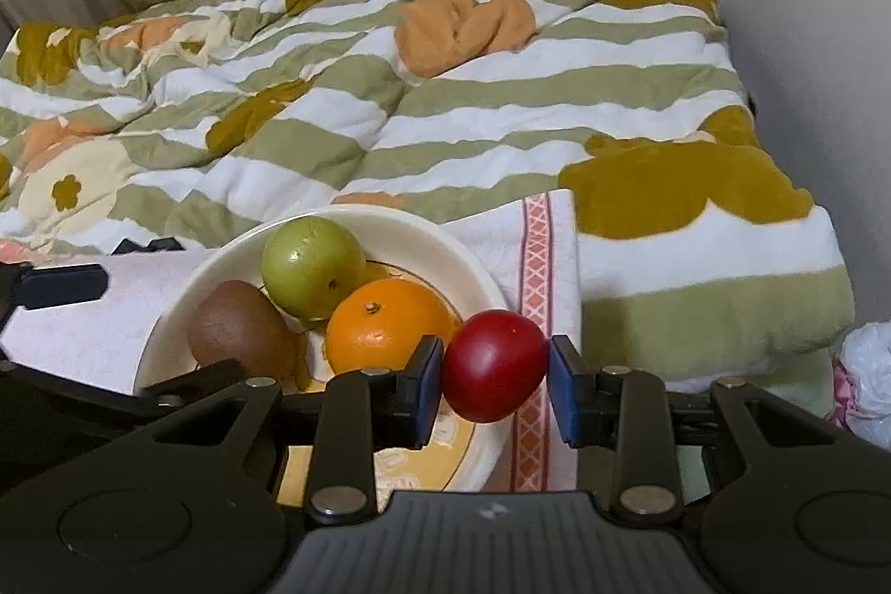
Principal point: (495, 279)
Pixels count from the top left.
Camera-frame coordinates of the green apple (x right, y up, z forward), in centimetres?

(-8.6, -1.8, 24.5)

